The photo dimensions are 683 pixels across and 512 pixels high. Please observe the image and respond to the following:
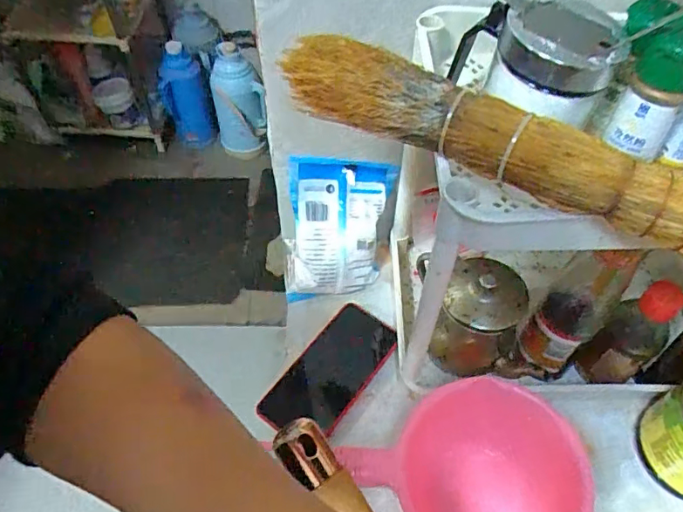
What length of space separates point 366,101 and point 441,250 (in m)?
0.106

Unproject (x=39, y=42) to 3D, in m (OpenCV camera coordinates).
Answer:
(-0.857, -0.608, 1.542)

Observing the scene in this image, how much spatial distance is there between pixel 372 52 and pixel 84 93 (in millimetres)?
1629

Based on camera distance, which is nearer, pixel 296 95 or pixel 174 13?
pixel 296 95

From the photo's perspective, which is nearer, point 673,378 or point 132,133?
point 673,378

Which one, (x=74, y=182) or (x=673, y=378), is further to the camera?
(x=74, y=182)

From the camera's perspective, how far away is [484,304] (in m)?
0.473

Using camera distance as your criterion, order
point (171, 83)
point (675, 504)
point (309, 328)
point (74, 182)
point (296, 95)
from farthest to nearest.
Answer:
point (74, 182)
point (171, 83)
point (309, 328)
point (675, 504)
point (296, 95)

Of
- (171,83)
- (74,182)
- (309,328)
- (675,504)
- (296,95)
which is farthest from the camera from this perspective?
(74,182)

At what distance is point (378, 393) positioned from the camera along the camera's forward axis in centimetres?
54.7

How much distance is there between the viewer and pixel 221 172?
190.7 centimetres

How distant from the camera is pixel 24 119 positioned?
1.778m

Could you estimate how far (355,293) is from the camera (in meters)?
0.620

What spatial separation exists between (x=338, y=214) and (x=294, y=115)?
0.120 metres

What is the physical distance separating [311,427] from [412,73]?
9.20 inches

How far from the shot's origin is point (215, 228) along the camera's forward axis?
1763 mm

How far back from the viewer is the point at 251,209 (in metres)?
1.715

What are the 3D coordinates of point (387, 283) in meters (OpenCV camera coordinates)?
(0.057, 0.033, 0.637)

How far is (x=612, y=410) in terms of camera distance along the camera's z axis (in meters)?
0.538

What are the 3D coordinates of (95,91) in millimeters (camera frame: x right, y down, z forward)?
(-759, -510, 1664)

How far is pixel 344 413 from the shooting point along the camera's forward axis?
0.543 metres

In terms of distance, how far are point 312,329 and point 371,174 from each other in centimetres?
19.7

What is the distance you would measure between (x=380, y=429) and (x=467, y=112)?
346mm
